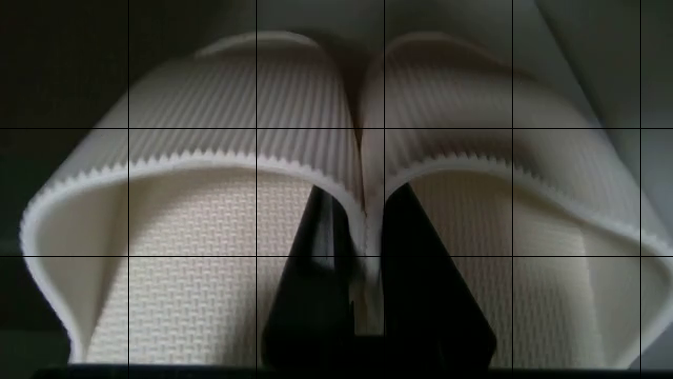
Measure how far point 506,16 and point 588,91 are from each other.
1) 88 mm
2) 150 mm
1

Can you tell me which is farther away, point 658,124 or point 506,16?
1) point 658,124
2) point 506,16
2

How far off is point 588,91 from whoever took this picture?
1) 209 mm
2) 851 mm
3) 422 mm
1

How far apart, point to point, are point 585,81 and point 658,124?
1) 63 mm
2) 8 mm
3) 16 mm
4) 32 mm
1

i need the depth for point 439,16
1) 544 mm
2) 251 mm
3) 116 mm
2

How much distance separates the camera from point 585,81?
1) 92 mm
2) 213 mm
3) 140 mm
2

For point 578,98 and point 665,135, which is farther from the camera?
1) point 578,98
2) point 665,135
1

